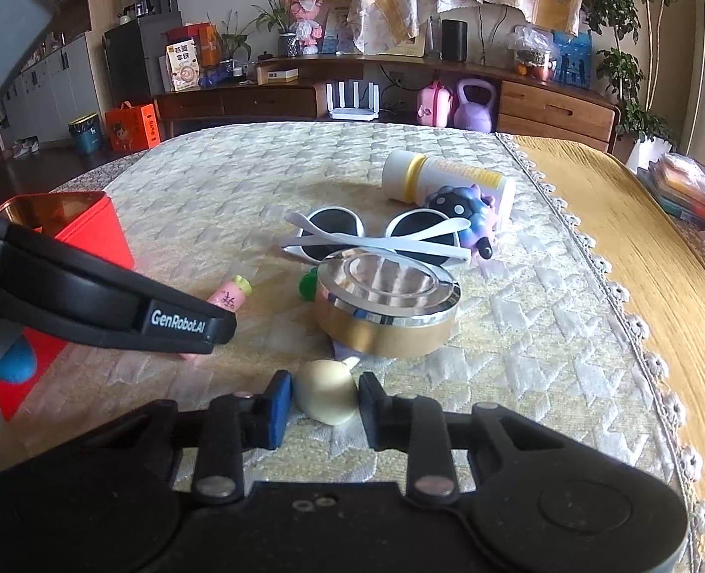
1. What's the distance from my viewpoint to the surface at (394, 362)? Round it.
~0.19 m
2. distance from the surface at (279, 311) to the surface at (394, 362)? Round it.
~0.07 m
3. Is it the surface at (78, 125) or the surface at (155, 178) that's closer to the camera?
the surface at (155, 178)
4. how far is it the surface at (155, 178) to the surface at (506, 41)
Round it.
~1.72 m
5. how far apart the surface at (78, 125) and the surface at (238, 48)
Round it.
~1.36 m
